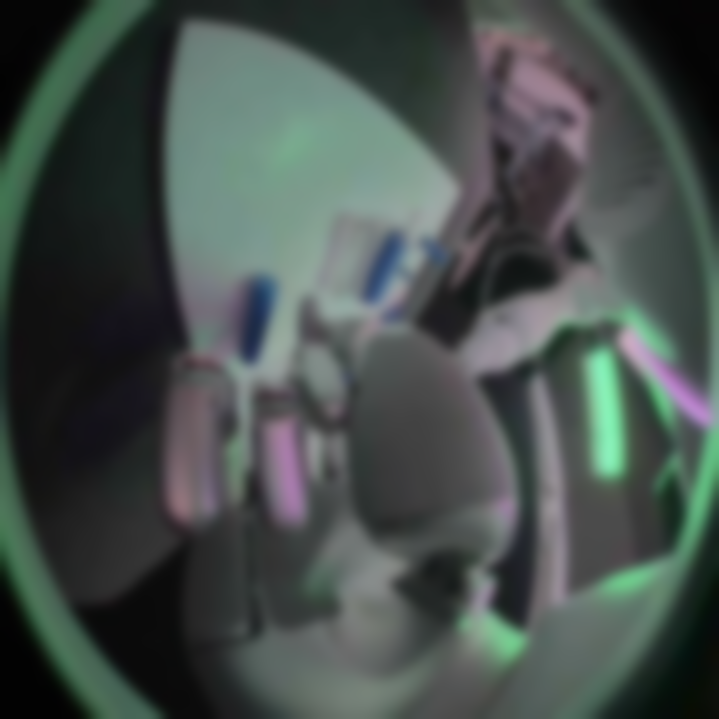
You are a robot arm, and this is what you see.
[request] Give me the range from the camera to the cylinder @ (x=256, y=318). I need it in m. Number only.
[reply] 0.117
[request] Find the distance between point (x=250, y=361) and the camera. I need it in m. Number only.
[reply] 0.133
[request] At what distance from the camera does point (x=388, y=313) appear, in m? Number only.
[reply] 0.326
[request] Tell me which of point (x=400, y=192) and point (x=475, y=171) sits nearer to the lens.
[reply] point (x=400, y=192)
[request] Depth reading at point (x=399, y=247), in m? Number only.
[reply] 0.159
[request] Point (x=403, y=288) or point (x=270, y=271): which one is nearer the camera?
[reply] point (x=270, y=271)
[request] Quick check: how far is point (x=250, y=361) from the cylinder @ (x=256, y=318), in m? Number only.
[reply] 0.030
